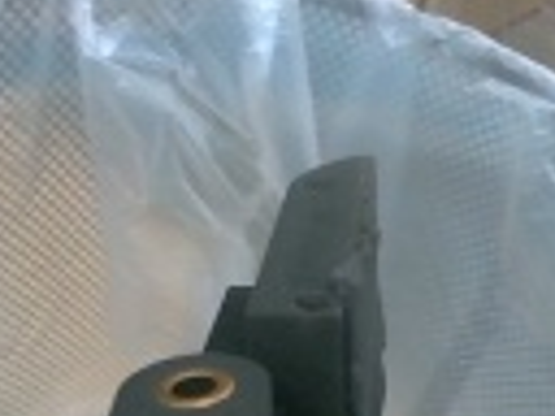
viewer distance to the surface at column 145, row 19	24.6 cm
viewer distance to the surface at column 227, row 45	25.1 cm
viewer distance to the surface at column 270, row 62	25.1 cm
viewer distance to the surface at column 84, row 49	24.2 cm
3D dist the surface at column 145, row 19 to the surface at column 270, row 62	3.4 cm
